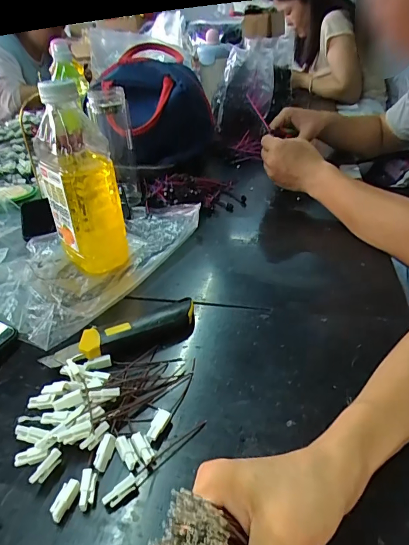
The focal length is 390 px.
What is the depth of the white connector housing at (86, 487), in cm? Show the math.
Edge pixels: (90, 468), (83, 512)
Real size across the view ≈ 3.2 cm
Apparent size = √((90 − 83)² + (512 − 468)²) = 45 px
Depth = focal length × real size / apparent size = 390 × 3.2 / 45 = 27.7 cm
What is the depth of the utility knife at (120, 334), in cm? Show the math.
Edge pixels: (39, 363), (194, 312)
Real size across the view ≈ 16.5 cm
Apparent size = √((194 − 39)² + (363 − 312)²) = 163 px
Depth = focal length × real size / apparent size = 390 × 16.5 / 163 = 39.5 cm
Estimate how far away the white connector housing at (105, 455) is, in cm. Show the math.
Edge pixels: (111, 434), (98, 472)
Real size across the view ≈ 3.1 cm
Apparent size = √((111 − 98)² + (472 − 434)²) = 40 px
Depth = focal length × real size / apparent size = 390 × 3.1 / 40 = 30.2 cm
